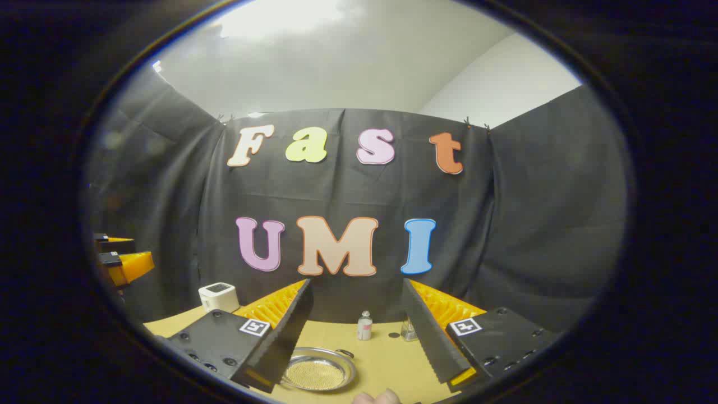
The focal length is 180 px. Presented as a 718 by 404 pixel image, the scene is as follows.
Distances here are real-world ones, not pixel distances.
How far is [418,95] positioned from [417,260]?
233.1 cm

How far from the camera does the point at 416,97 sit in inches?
76.95

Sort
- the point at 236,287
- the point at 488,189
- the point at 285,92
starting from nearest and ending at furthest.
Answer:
the point at 236,287 → the point at 488,189 → the point at 285,92

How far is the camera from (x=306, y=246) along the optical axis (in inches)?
31.37

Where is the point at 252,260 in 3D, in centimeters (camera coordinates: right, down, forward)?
(-53.7, 30.3, 75.0)

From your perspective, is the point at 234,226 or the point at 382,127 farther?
the point at 382,127

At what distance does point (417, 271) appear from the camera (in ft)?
2.585

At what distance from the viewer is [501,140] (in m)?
0.787

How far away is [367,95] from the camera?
6.337 ft

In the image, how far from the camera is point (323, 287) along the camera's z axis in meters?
0.774

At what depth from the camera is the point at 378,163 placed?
34.34 inches

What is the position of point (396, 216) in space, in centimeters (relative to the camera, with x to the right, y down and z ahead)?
(17.3, 5.2, 82.9)

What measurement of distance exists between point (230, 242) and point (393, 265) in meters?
0.856

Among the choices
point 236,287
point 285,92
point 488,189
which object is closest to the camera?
point 236,287

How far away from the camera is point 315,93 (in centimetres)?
181.9

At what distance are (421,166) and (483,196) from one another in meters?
0.399

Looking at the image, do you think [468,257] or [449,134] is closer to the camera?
[468,257]

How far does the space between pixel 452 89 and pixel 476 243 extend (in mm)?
1908

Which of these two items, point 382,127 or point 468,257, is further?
point 382,127

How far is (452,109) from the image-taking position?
142.8cm

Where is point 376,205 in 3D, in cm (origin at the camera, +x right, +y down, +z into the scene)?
(7.5, -0.5, 83.6)

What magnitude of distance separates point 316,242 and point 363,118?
806 mm

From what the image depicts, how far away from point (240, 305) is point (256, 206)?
65.9 cm
